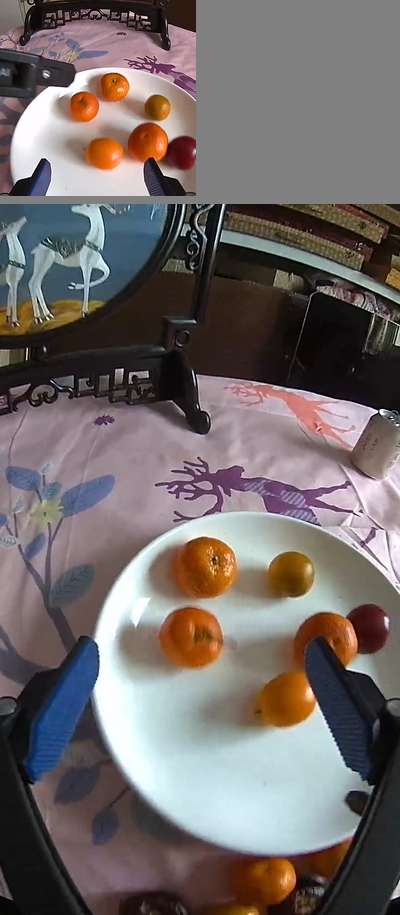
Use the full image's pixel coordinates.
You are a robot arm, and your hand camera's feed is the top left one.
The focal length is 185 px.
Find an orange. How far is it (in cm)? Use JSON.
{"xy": [104, 153], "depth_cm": 18.4}
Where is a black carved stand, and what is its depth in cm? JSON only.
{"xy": [95, 15], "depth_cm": 44.4}
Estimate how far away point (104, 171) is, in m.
0.20
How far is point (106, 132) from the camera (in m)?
0.24
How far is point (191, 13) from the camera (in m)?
0.85
